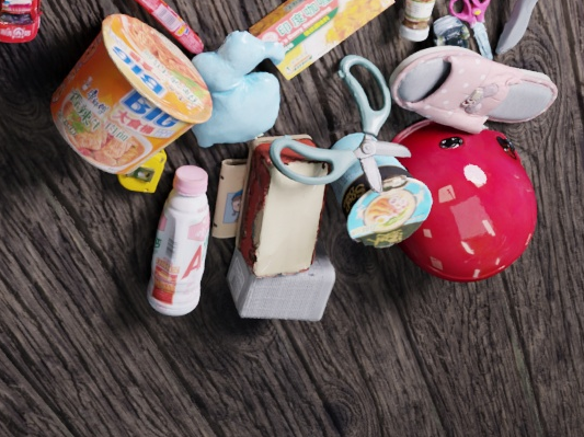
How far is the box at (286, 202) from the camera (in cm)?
123.4
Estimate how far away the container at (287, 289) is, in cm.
132.4
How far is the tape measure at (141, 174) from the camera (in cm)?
119.2
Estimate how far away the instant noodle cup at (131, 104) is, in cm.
106.7
